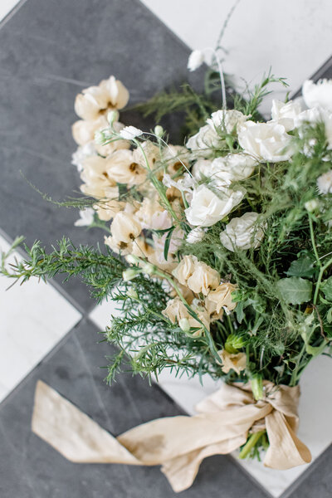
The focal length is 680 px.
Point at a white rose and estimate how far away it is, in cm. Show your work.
Pixel: (227, 168)
Edge pixels: (196, 173), (256, 163)
Apparent size = sqrt((256 - 196)^2 + (173 - 163)^2) = 61 px
Actual size ≈ 5.3 cm
Distance from the camera = focal length * actual size / apparent size = 680 * 5.3 / 61 = 59.1 cm
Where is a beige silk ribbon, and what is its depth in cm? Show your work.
Pixel: (177, 432)
Edge pixels: (37, 435), (296, 427)
Apparent size = sqrt((296 - 37)^2 + (435 - 427)^2) = 259 px
Actual size ≈ 32.1 cm
Distance from the camera = focal length * actual size / apparent size = 680 * 32.1 / 259 = 84.3 cm
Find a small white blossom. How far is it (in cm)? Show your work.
Pixel: (212, 205)
Edge pixels: (186, 216), (245, 191)
Apparent size = sqrt((245 - 186)^2 + (216 - 191)^2) = 64 px
Actual size ≈ 5.4 cm
Distance from the camera = focal length * actual size / apparent size = 680 * 5.4 / 64 = 57.4 cm
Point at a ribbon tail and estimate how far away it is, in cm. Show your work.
Pixel: (74, 431)
Edge pixels: (35, 403), (141, 464)
Apparent size = sqrt((141 - 35)^2 + (464 - 403)^2) = 122 px
Actual size ≈ 15.9 cm
Distance from the camera = focal length * actual size / apparent size = 680 * 15.9 / 122 = 88.6 cm
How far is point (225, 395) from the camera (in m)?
0.801
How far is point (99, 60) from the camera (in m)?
0.905
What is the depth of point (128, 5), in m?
0.902
